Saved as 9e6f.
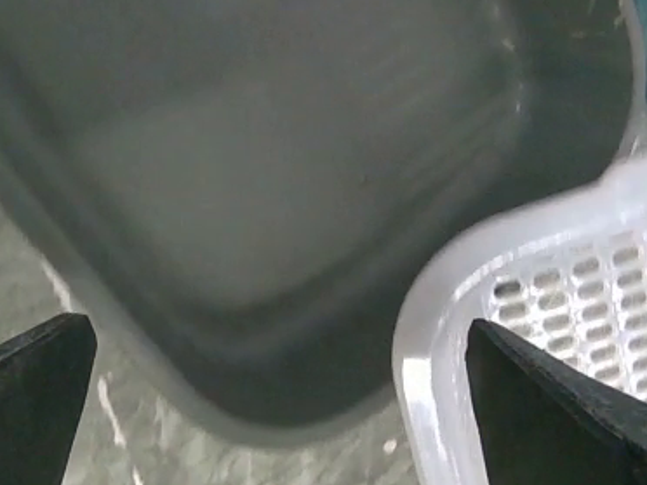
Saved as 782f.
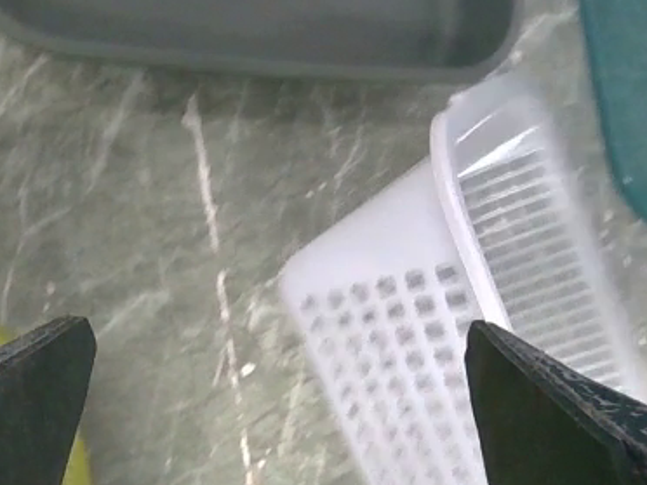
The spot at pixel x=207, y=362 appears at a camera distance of 42.0 cm.
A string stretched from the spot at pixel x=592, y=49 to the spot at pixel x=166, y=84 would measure 35.2 cm.
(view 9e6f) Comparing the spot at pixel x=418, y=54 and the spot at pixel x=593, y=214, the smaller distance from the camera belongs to the spot at pixel x=593, y=214.
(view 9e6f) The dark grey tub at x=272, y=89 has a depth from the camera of 28.8 cm.
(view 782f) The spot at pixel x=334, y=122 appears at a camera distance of 46.7 cm.
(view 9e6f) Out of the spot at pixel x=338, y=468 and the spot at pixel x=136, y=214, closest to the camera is the spot at pixel x=136, y=214.
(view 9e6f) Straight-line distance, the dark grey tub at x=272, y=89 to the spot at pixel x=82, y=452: 16.7 cm.
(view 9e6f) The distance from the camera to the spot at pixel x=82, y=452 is 26.5 cm.
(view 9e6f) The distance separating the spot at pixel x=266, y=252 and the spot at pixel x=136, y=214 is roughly 5.8 cm.
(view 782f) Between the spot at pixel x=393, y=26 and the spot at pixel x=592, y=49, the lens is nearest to the spot at pixel x=393, y=26.
